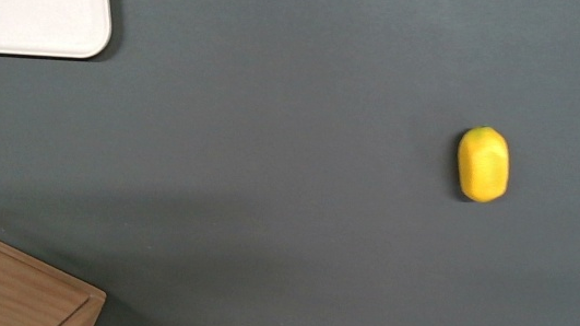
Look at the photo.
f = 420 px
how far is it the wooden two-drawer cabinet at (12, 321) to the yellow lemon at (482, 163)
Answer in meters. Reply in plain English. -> About 0.50 m.
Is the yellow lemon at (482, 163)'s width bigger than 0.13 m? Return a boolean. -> false
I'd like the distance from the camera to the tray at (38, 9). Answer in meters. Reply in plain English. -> Looks like 0.42 m.
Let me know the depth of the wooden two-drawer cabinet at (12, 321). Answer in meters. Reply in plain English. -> It's about 0.41 m away.
